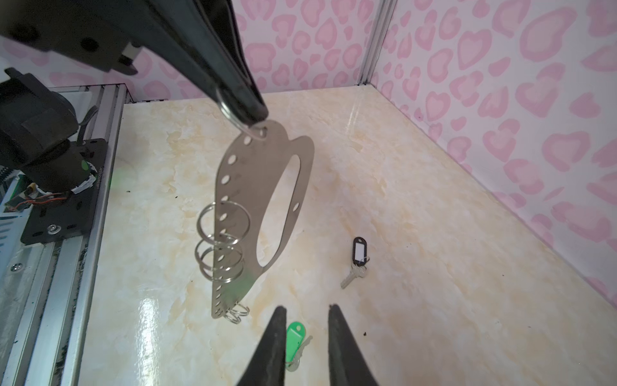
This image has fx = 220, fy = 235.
how do i move the hand so it points straight at the green-tagged key, left/right and up/down
Give it in cm. Positive means right and up.
(-1.0, -17.4)

How far to go forward till I'm level with the green-tagged key in cm?
10.5

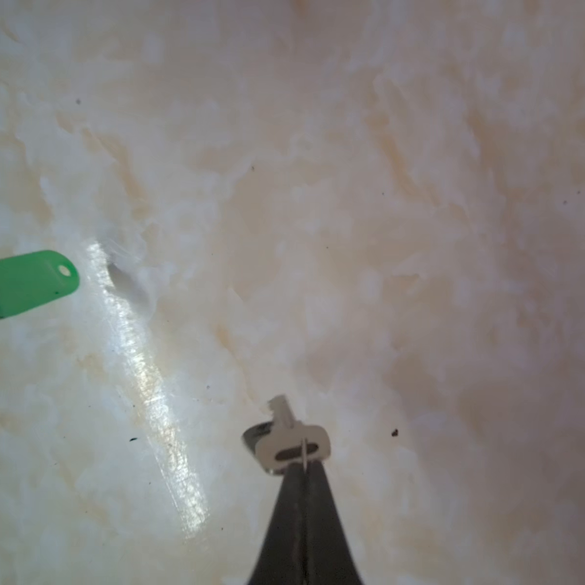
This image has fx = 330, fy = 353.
How far to go forward till I'm level with the metal key near x=293, y=441 in cm?
1.4

